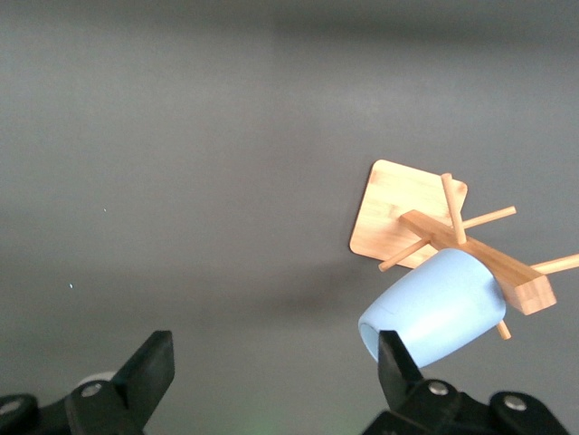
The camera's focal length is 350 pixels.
Along the viewing direction, how far away is the rack at (412, 212) (inches)?
Answer: 22.6
the depth at the spot at (215, 117) (inches)?
Answer: 23.1
The spot at (416, 309) and the spot at (101, 24): which is further from the camera?
Answer: spot at (101, 24)
